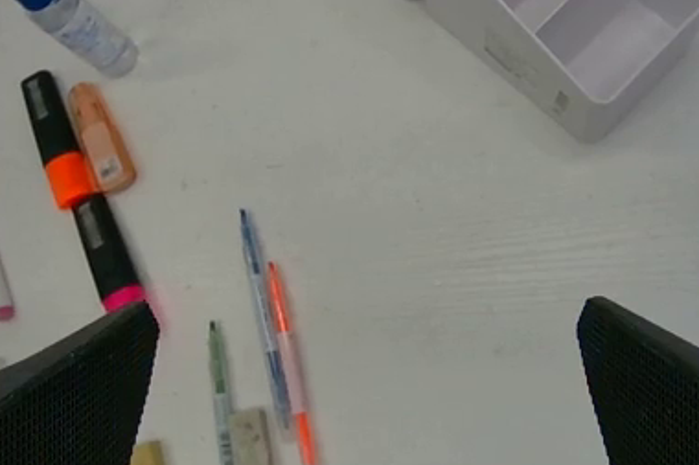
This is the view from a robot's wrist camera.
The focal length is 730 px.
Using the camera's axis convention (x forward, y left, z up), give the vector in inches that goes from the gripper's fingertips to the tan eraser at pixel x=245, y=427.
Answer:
(10.9, 2.9, -4.4)
